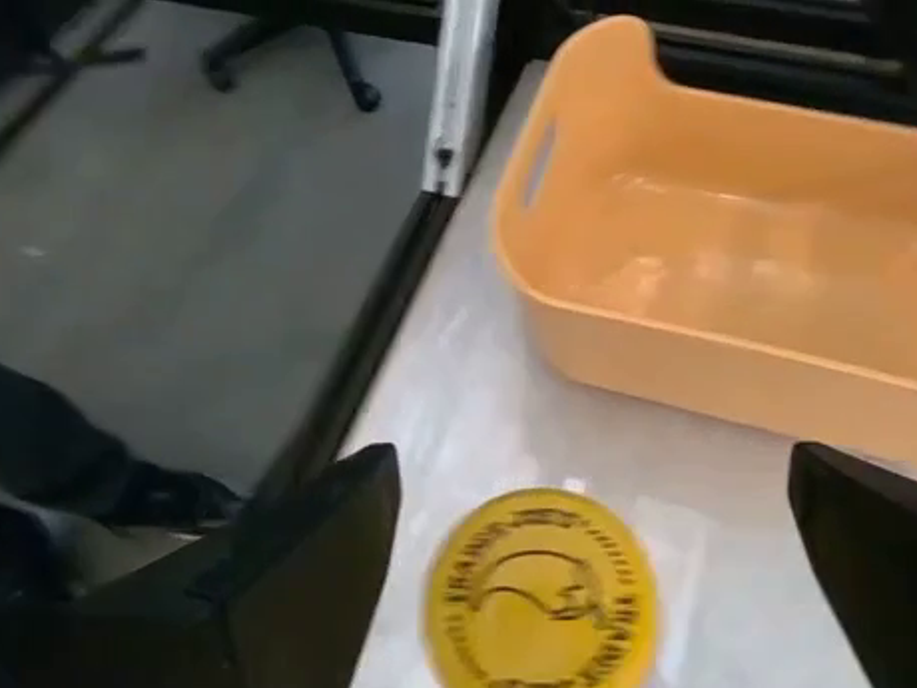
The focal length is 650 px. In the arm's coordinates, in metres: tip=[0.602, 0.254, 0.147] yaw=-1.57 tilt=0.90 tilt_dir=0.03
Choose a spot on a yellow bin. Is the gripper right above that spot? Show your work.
Yellow bin: at (808, 258)
Going straight down, the gripper lands at: (596, 526)
Offset right in the image ≈ 0.107 m
Offset up in the image ≈ 0.152 m
Image right, in the arm's axes = (cos(yaw), sin(yaw)) = (cos(-1.57), sin(-1.57)) = (0.001, -1.000)
Image up, in the arm's axes = (-sin(yaw), cos(yaw)) = (1.000, 0.001)
Move = offset right × image right + offset up × image up = 0.107 × (0.001, -1.000) + 0.152 × (1.000, 0.001) = (0.152, -0.107) m
Goal = tip + move = (0.602, 0.254) + (0.152, -0.107) = (0.754, 0.147) m
Length of the move = √(0.152² + (-0.107)²) = 0.186 m
Lined up (within 0.02 m)? 0.186 ≥ 0.02, so no
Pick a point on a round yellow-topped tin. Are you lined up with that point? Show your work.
Round yellow-topped tin: at (539, 599)
Going straight down, the gripper lands at: (596, 526)
Offset right in the image ≈ -0.013 m
Offset up in the image ≈ -0.015 m
Image right, in the arm's axes = (cos(yaw), sin(yaw)) = (cos(-1.57), sin(-1.57)) = (0.001, -1.000)
Image up, in the arm's axes = (-sin(yaw), cos(yaw)) = (1.000, 0.001)
Move = offset right × image right + offset up × image up = -0.013 × (0.001, -1.000) + (-0.015) × (1.000, 0.001) = (-0.015, 0.013) m
Goal = tip + move = (0.602, 0.254) + (-0.015, 0.013) = (0.587, 0.267) m
Length of the move = √((-0.015)² + 0.013²) = 0.01985 m
Lined up (within 0.02 m)? 0.01985 < 0.02, so yes
